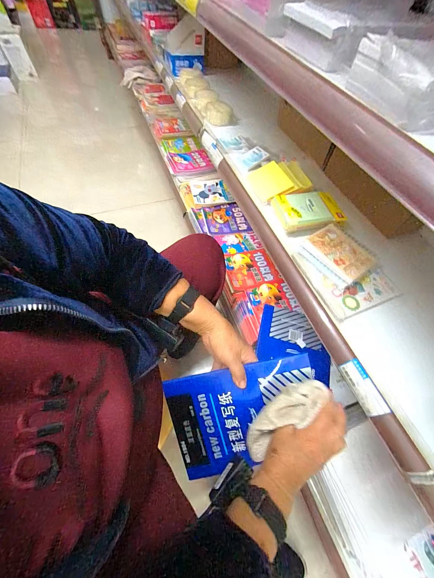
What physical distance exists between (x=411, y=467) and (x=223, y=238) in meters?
0.697

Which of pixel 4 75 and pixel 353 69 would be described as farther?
pixel 4 75

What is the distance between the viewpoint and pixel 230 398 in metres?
0.393

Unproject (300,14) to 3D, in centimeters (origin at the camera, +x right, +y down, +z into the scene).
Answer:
(11.6, -38.1, 31.6)

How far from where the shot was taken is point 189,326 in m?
0.398

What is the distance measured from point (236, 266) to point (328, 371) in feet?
1.268

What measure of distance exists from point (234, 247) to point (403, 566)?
0.836 m

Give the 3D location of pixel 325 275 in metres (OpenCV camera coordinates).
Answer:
(0.204, -0.026, 0.428)

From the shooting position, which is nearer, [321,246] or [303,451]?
[303,451]

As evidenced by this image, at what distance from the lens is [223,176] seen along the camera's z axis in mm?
599

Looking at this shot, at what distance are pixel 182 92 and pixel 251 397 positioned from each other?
101.4cm

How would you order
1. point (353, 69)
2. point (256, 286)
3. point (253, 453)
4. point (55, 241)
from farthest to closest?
point (256, 286), point (253, 453), point (353, 69), point (55, 241)

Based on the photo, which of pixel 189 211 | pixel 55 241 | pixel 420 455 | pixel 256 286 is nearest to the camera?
pixel 55 241

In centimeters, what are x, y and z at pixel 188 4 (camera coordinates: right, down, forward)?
(-6.9, -68.6, 54.9)

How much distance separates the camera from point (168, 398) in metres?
0.403

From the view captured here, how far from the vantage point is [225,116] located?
726 mm

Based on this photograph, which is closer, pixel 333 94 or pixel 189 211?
pixel 333 94

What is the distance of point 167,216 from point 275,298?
35.52 inches

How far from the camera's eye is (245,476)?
32.6cm

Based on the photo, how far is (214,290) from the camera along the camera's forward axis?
546 millimetres

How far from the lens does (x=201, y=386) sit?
1.303ft

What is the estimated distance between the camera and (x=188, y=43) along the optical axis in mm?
855

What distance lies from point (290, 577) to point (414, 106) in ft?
3.057
